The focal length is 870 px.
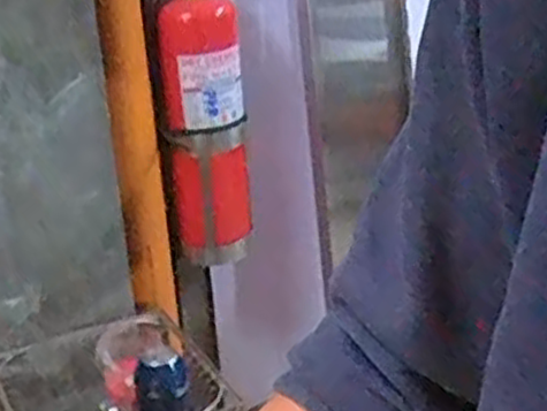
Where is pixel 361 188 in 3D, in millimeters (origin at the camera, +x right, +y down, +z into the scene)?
(204, -40, 2039)

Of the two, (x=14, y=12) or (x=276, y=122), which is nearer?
(x=14, y=12)

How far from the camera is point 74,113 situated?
1.409 m

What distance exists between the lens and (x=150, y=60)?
5.121 ft

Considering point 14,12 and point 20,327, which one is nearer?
point 14,12

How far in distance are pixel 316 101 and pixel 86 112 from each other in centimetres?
57.0

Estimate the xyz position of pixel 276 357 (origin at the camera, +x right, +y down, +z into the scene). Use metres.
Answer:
(0.008, 0.345, 1.974)

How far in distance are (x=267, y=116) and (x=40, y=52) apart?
553mm

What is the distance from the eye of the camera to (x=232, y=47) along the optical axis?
1.587 m

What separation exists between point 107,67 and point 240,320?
2.240ft

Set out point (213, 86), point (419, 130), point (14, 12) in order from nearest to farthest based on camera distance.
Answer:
point (419, 130), point (14, 12), point (213, 86)

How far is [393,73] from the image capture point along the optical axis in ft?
6.631

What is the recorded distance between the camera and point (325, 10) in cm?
178.0

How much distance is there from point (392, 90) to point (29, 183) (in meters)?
0.959

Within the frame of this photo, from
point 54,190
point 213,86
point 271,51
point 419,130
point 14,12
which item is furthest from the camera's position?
point 271,51

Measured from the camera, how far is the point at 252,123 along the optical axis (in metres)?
1.751

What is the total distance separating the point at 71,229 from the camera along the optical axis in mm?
1455

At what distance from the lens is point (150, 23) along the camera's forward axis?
1.551 meters

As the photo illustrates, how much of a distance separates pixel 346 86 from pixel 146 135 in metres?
0.533

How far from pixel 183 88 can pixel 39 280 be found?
41.9cm

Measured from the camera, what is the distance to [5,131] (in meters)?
1.333

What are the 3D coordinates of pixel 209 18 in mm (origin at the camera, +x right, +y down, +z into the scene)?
(-117, -339, 1567)

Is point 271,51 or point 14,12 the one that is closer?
point 14,12
